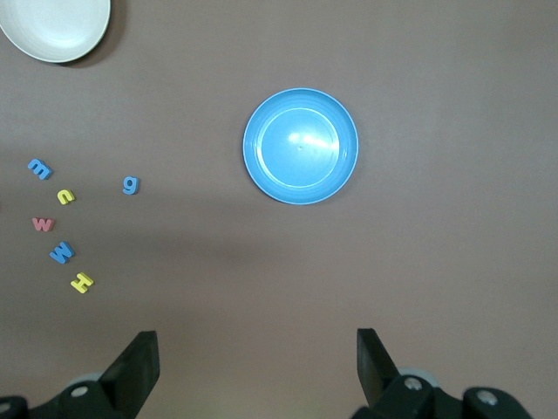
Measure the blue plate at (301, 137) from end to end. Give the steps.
Real size ≈ 19.7 cm
Opposite edges: (300, 88), (300, 204)
Size in the image = 204 − 88 = 116 px
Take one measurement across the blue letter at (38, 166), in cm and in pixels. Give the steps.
Real size ≈ 4.2 cm
Opposite edges: (31, 160), (48, 176)
Size in the image = √((48 − 31)² + (176 − 160)²) = 23 px
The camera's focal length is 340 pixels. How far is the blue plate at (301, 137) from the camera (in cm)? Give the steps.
Distance from the camera = focal length × real size / size in the image = 340 × 19.7 / 116 = 57.7 cm
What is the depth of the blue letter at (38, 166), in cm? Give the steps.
Distance from the camera = focal length × real size / size in the image = 340 × 4.2 / 23 = 62.1 cm
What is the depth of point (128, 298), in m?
0.648
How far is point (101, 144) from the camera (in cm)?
61.0
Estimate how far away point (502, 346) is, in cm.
63.6
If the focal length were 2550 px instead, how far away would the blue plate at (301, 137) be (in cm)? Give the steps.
Distance from the camera = focal length × real size / size in the image = 2550 × 19.7 / 116 = 433.1 cm
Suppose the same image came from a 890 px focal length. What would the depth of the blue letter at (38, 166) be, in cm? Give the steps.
Distance from the camera = focal length × real size / size in the image = 890 × 4.2 / 23 = 162.5 cm
